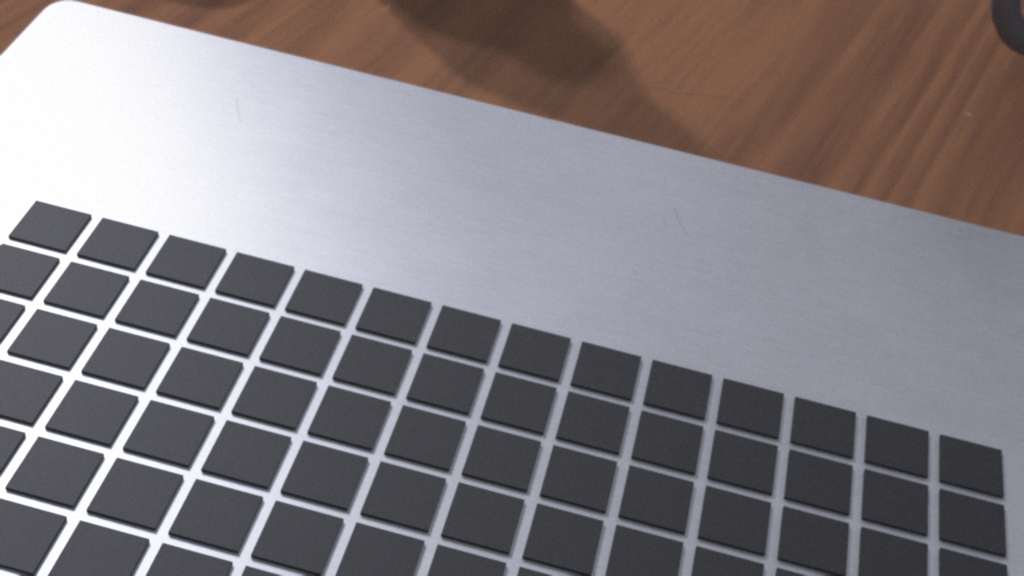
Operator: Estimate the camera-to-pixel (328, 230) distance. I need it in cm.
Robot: About 39.9 centimeters.
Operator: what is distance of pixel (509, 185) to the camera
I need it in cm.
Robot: Close to 42.5 centimeters.
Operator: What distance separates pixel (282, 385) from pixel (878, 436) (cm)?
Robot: The distance is about 15.1 centimeters.
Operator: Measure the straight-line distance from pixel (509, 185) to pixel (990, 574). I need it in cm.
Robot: It comes to 17.2 centimeters.
